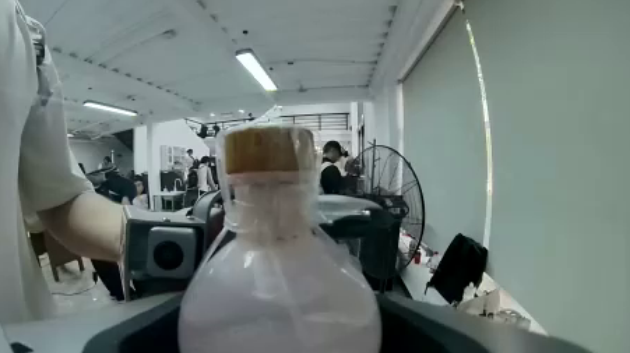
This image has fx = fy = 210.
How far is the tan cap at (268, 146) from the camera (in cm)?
8.4
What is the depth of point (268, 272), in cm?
7.7
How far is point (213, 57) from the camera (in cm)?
257.1
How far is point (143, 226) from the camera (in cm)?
12.4
